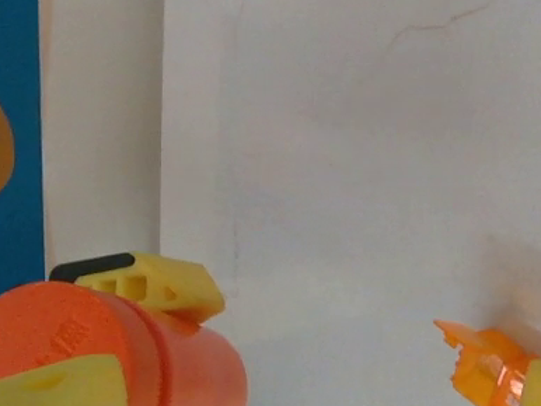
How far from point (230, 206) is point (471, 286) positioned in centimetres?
30.1

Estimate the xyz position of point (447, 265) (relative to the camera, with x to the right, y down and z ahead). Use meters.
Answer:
(0.113, 0.040, 0.344)

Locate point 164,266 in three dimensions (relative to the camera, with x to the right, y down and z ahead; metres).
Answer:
(-0.039, 0.024, 0.212)

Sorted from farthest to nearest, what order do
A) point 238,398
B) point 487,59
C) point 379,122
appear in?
point 379,122 > point 487,59 > point 238,398

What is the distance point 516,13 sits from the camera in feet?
0.950

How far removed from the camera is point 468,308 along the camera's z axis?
0.333 metres

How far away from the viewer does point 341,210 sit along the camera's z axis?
1.408 feet

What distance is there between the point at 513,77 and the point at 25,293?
0.265 meters

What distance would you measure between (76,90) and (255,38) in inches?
12.20

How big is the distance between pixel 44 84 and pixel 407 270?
52.9cm

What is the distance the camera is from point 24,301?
14.1 cm

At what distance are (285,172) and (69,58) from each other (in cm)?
37.5

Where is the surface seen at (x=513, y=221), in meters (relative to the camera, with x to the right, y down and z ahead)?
(0.138, 0.011, 0.302)

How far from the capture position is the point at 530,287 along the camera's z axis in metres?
0.297

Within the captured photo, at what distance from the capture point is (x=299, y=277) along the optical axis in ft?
1.581

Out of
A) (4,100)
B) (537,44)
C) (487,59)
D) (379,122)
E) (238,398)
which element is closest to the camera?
(238,398)

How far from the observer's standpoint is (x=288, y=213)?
0.489 metres

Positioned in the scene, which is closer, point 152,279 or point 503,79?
point 152,279

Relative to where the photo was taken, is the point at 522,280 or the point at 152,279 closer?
the point at 152,279

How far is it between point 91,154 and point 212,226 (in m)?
0.232

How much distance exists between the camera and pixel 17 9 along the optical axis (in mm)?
665

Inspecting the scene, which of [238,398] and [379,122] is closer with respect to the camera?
[238,398]

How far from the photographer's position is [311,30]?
44.3 cm
